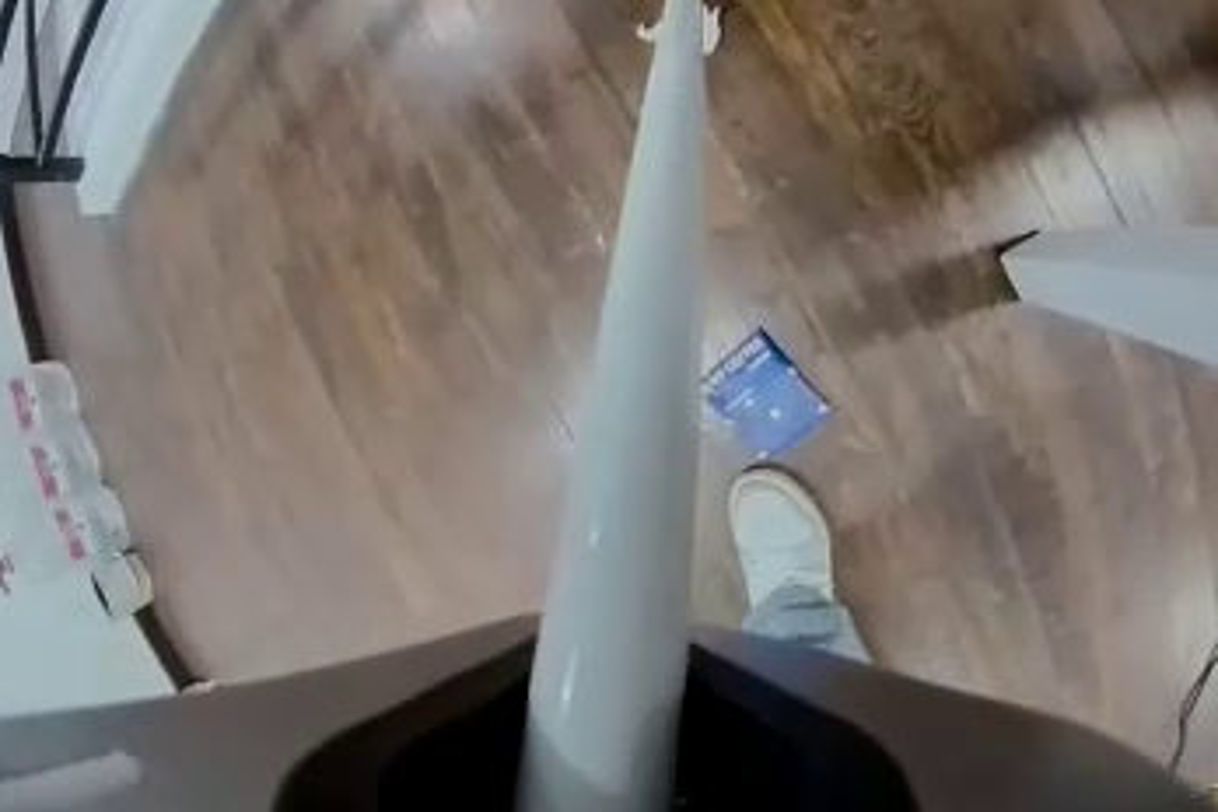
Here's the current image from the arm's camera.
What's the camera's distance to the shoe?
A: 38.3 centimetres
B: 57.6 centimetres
B
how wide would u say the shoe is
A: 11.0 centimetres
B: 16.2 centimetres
A
